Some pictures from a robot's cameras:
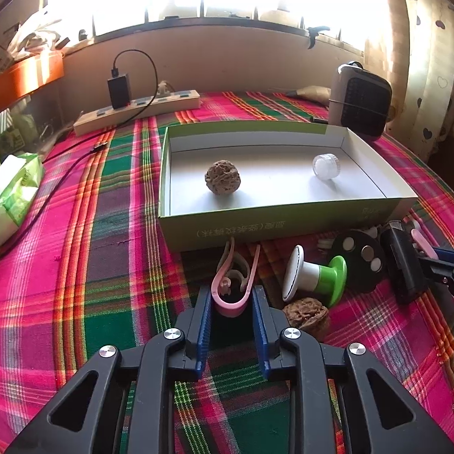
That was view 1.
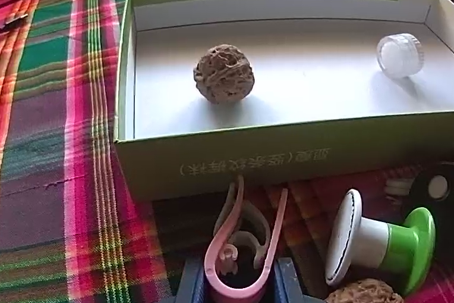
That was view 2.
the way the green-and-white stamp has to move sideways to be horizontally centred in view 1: left.
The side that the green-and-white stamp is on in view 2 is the right.
